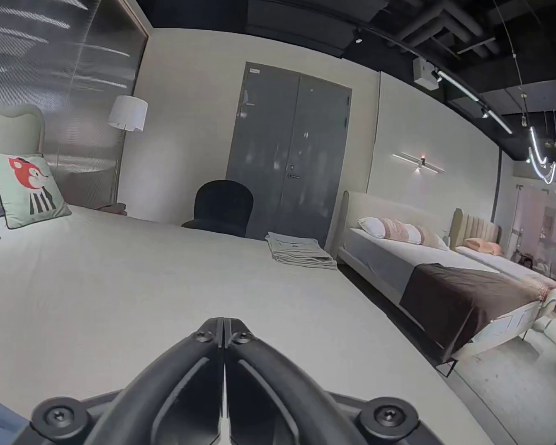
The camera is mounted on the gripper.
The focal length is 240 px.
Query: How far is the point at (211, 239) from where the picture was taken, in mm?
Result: 1118 millimeters
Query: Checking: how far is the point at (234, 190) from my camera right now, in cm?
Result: 194.7 centimeters
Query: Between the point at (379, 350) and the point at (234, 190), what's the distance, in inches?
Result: 65.8 inches
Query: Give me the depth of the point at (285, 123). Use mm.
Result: 2747 millimeters
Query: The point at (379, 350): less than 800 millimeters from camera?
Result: Yes
